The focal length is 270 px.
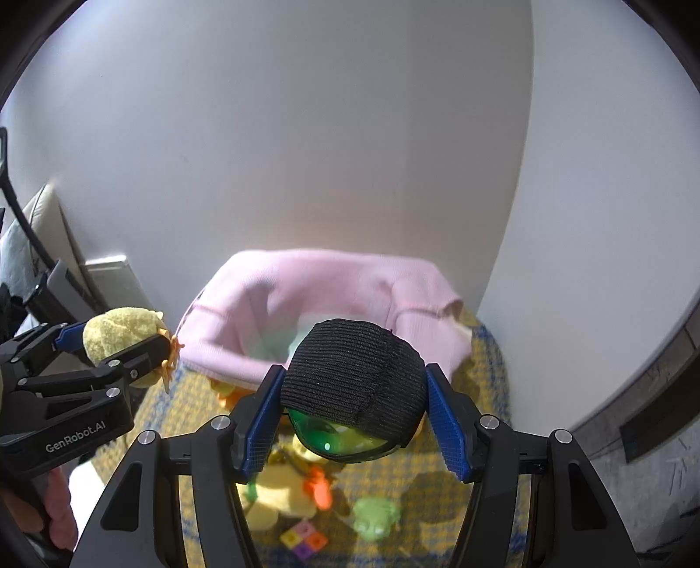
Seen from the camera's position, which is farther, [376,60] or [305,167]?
[305,167]

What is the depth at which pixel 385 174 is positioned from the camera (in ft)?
1.241

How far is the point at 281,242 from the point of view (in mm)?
462

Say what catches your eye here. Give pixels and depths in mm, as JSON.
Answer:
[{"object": "green frog toy", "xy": [376, 518], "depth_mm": 228}, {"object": "basket", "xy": [263, 306], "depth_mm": 359}, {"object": "black knit cap", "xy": [350, 380], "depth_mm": 92}]

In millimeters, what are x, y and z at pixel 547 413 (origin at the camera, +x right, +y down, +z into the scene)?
(240, 155, 248)

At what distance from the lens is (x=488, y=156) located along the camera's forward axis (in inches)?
13.61

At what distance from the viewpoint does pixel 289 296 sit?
363mm

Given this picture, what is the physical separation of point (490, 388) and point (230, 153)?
0.547 meters

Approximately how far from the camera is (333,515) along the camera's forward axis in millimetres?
234

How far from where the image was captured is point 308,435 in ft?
0.297

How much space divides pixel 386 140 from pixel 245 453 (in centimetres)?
39.1

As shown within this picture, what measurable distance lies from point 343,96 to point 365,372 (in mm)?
363

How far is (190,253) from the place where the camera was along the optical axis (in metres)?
0.482

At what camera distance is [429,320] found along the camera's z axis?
11.04 inches

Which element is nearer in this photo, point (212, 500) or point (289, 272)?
point (212, 500)

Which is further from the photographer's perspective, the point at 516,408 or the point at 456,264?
the point at 456,264

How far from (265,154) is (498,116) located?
0.362 meters

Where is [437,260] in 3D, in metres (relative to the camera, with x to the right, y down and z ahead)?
(0.149, -0.053, 0.476)
